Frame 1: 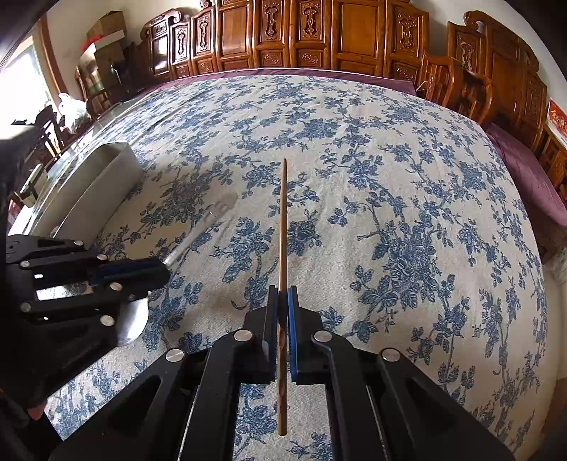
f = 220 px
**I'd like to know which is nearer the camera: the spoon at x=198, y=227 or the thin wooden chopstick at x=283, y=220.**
the thin wooden chopstick

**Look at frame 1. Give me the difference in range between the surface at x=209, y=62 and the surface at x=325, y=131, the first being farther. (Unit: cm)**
roughly 73.7 centimetres

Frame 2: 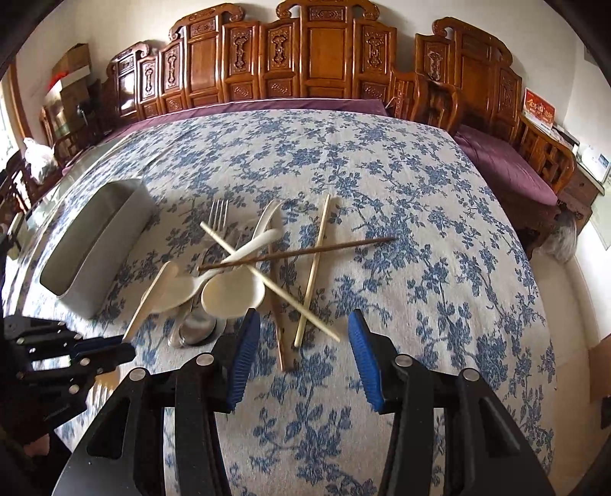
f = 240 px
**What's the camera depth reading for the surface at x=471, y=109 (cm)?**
roughly 82.8 centimetres

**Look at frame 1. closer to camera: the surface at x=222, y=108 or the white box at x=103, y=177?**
the white box at x=103, y=177

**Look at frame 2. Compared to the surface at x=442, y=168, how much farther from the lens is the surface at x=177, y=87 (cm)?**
roughly 65.5 centimetres

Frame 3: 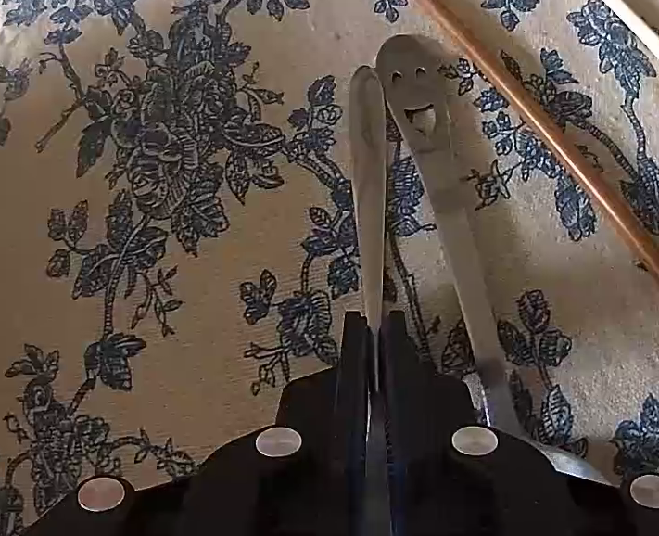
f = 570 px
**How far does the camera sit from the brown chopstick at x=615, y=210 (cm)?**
roughly 13.2 centimetres

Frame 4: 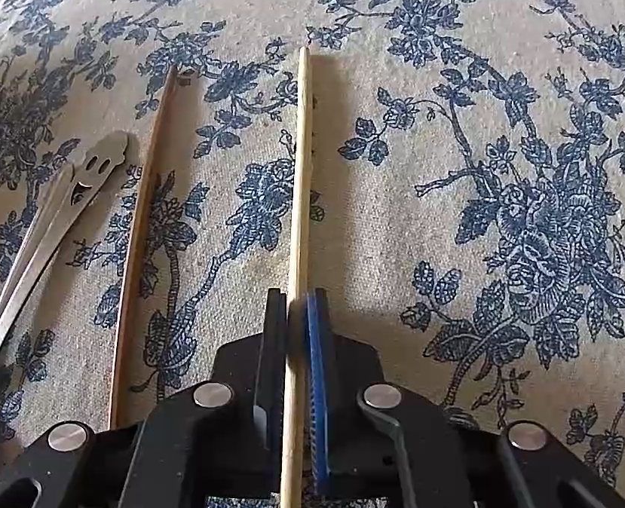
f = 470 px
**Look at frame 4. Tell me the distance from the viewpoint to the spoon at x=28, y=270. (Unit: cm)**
roughly 14.8 centimetres

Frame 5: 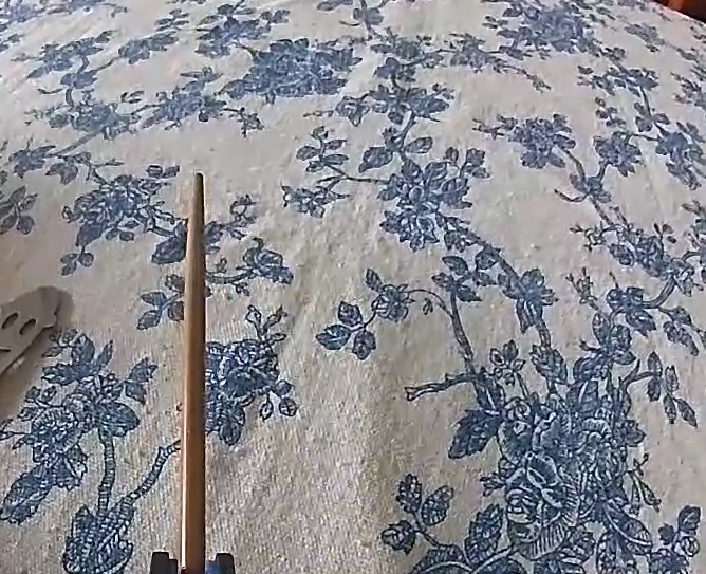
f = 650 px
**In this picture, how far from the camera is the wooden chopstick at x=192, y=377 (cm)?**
roughly 14.6 centimetres

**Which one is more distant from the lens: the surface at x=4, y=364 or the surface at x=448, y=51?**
the surface at x=448, y=51

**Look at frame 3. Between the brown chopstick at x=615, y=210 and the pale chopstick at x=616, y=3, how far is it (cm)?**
roughly 7.4 centimetres

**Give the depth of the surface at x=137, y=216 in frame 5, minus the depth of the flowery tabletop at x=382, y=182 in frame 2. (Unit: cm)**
-10.7 centimetres

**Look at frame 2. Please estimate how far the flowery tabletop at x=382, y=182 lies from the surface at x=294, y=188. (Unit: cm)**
roughly 12.9 centimetres

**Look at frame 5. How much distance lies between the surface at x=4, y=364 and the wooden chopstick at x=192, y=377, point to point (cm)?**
roughly 6.6 centimetres

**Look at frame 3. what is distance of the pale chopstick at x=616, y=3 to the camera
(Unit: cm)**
roughly 15.0 centimetres

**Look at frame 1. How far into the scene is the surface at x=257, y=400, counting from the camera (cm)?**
roughly 11.2 centimetres

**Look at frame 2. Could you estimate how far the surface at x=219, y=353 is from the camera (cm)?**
roughly 8.4 centimetres

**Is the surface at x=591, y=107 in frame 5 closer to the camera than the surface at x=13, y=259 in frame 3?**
nope

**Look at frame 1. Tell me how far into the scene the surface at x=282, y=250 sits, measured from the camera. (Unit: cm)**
roughly 14.1 centimetres

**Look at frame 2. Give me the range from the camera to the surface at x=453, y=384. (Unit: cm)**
roughly 6.2 centimetres

